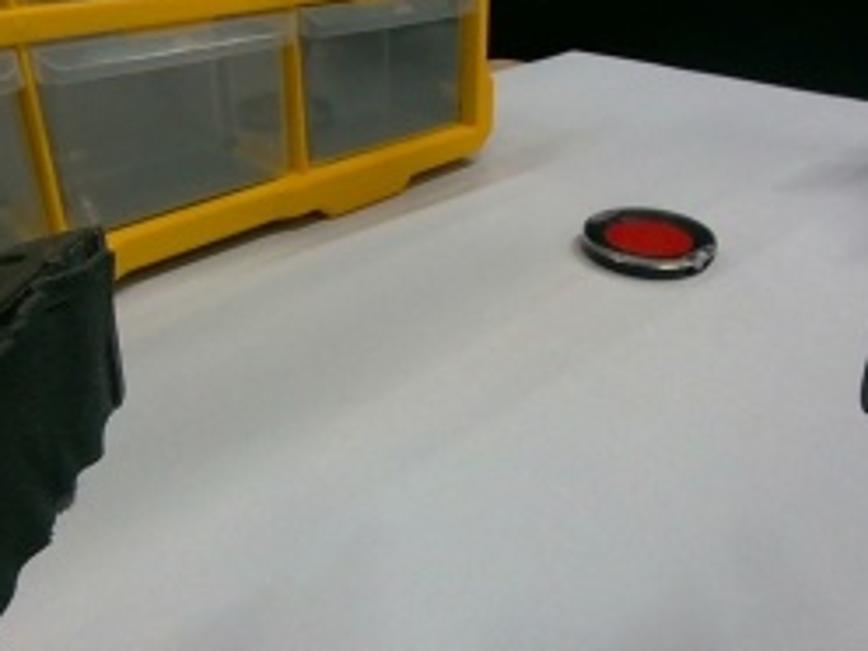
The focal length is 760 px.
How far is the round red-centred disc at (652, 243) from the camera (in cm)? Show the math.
Physical size ≈ 5.8 cm
Edge pixels: (586, 234), (714, 252)
Apparent size = √((714 − 586)² + (252 − 234)²) = 129 px
Depth = focal length × physical size ÷ apparent size = 760 × 5.8 ÷ 129 = 34.2 cm
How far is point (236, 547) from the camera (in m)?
0.20
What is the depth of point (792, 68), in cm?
69.7
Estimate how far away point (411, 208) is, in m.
0.41
